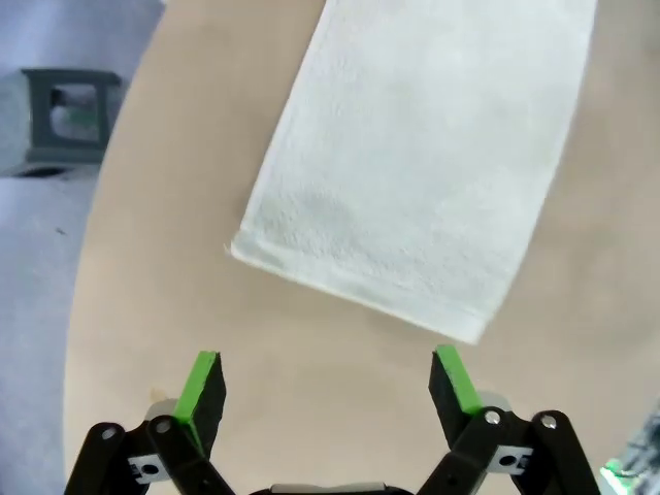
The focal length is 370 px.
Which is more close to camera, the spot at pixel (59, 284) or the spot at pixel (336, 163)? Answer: The spot at pixel (336, 163).
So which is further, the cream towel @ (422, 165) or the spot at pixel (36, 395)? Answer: The spot at pixel (36, 395).
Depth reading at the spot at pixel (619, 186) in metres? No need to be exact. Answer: ~0.23 metres.
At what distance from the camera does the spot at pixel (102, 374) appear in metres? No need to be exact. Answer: ~0.28 metres.
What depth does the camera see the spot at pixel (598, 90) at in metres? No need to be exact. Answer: ~0.21 metres.
